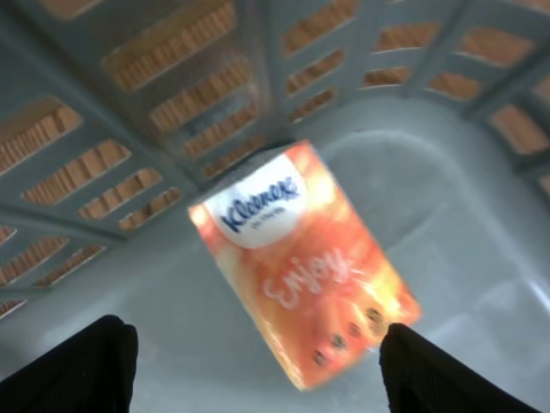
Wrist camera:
Please, the length of the orange tissue pack?
[a] 76 mm [b] 153 mm [c] 108 mm

[a] 76 mm

Measure the width of the orange tissue pack from the image.
[a] 49 mm [b] 26 mm

[a] 49 mm

